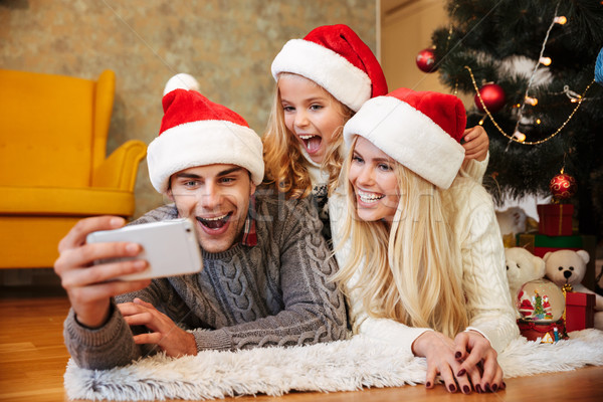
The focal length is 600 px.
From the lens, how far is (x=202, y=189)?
1197mm

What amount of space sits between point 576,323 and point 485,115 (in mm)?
897

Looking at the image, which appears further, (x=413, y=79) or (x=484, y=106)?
(x=413, y=79)

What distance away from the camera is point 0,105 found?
2707 mm

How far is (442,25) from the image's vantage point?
239cm

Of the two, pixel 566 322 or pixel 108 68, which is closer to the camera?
pixel 566 322

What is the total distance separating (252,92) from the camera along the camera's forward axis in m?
3.52

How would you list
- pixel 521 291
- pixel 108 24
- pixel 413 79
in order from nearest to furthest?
pixel 521 291, pixel 413 79, pixel 108 24

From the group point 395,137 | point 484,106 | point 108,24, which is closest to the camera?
point 395,137

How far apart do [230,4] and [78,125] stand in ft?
3.84

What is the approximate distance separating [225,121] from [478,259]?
2.03 feet

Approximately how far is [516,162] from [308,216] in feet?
3.68

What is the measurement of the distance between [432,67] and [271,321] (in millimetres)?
1365

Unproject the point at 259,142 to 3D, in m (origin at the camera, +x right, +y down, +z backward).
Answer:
(-0.09, -0.13, -1.31)

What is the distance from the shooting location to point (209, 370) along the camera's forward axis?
992 mm

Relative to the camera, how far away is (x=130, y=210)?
2.51 m

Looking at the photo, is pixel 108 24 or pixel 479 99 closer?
pixel 479 99

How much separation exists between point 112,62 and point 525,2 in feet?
6.82

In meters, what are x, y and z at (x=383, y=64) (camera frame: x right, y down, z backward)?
(0.43, -0.72, -3.16)

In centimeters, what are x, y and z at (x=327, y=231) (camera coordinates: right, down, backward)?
(6, 8, -148)

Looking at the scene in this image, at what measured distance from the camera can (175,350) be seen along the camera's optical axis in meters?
1.06

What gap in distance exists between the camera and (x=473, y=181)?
1419 millimetres

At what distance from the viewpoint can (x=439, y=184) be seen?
4.16 ft
